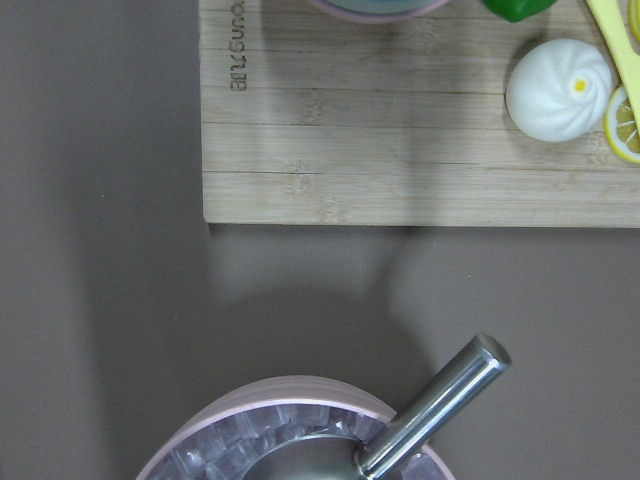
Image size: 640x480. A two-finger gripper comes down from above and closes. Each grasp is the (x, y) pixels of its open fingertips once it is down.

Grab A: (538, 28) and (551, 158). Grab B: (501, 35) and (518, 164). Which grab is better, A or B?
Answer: A

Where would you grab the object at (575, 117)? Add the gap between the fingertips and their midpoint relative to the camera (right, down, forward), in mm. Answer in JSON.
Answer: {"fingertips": [[534, 28], [562, 157]], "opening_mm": 81, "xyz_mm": [143, -90, 289]}

